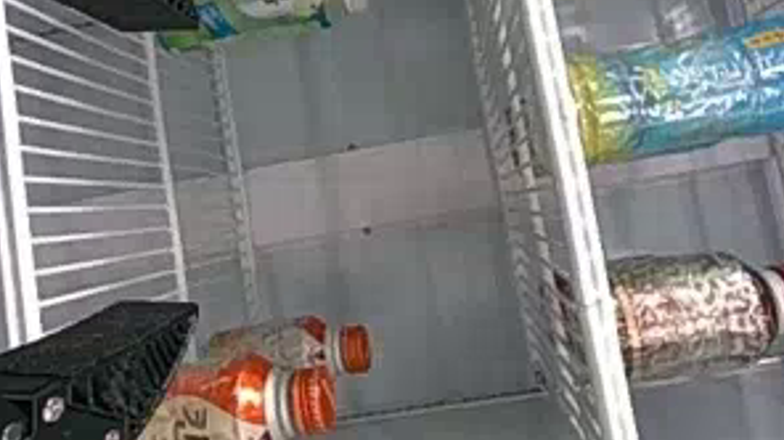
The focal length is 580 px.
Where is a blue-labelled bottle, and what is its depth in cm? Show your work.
Position in the image: (687, 94)
Endpoints: (734, 30), (754, 134)
Size in pixels = sqrt((754 - 734)^2 + (134 - 30)^2) = 106 px
Physical size: about 5.9 cm
Distance from the camera = focal length * physical size / size in pixels = 580 * 5.9 / 106 = 32.3 cm
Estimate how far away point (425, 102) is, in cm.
62.1
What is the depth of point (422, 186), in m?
0.61
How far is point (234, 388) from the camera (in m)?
0.32
